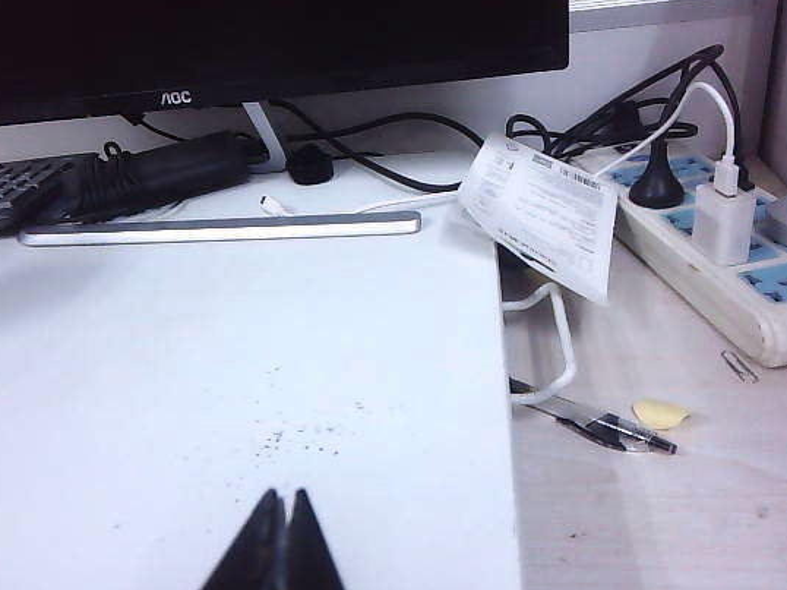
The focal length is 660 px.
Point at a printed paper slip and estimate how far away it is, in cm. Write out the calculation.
Position in the image: (546, 218)
Edge pixels: (469, 172), (611, 247)
Size in pixels = √((611 - 469)² + (247 - 172)²) = 161 px
Real size ≈ 10.3 cm
Depth = focal length · real size / size in pixels = 660 · 10.3 / 161 = 42.2 cm
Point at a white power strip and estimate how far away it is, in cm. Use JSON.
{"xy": [710, 283], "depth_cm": 39.1}
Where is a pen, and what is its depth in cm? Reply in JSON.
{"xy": [619, 429], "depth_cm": 33.5}
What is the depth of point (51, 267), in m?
0.456
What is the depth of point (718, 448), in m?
0.319
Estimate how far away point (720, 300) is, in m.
0.383
